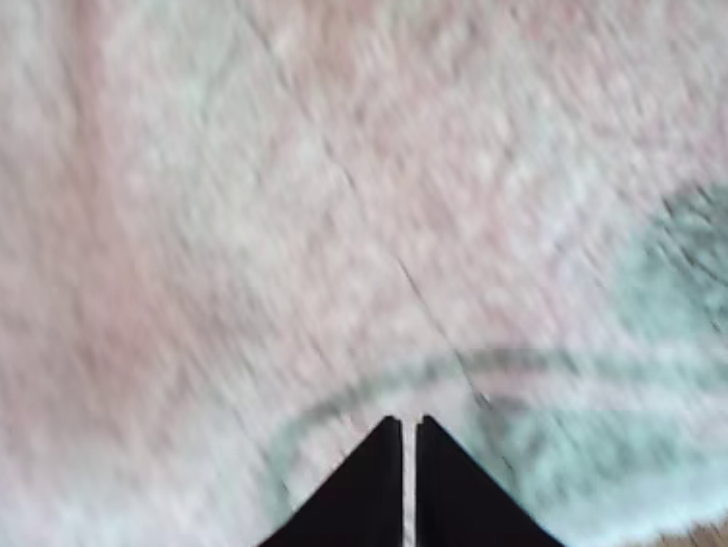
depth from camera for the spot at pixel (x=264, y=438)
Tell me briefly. 170 mm.
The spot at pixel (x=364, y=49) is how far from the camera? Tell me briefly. I'd estimate 156 mm.
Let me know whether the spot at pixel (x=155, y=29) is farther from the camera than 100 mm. Yes.
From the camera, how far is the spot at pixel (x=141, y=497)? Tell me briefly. Approximately 177 mm.
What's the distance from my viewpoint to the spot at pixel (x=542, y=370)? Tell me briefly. That's 157 mm.
